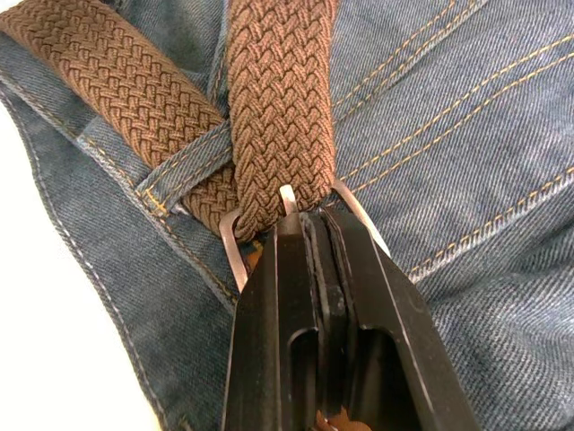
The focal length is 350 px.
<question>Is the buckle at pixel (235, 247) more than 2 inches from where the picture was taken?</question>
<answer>yes</answer>
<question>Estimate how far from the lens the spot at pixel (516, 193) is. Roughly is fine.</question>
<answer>4 inches</answer>
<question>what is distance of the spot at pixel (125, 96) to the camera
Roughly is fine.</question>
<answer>5 inches</answer>
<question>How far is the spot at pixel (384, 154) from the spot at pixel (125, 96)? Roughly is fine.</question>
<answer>3 inches</answer>
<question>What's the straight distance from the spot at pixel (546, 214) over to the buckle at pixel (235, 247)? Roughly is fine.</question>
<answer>3 inches</answer>
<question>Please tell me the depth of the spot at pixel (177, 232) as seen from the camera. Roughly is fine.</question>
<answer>4 inches</answer>
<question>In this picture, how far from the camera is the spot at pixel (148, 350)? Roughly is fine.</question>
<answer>4 inches</answer>
